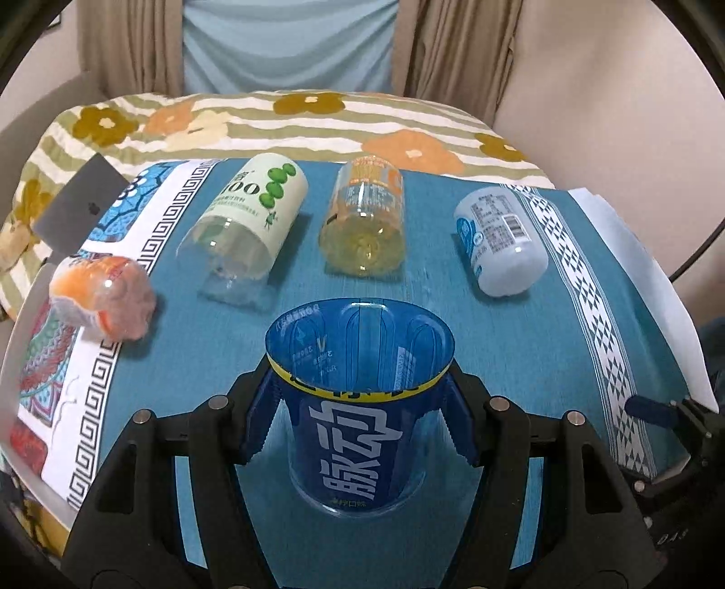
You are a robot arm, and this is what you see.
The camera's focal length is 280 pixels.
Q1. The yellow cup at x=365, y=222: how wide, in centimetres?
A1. Maybe 5 centimetres.

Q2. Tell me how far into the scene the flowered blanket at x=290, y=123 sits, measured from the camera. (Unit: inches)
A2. The camera is 30 inches from the flowered blanket at x=290, y=123.

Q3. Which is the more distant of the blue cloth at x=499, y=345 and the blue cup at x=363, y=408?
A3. I think the blue cloth.

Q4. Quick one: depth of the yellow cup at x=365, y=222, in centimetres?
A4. Close to 18 centimetres.

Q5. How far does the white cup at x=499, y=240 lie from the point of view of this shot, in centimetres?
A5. Depth: 18 centimetres.

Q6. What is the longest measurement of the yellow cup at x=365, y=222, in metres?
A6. around 0.09 metres

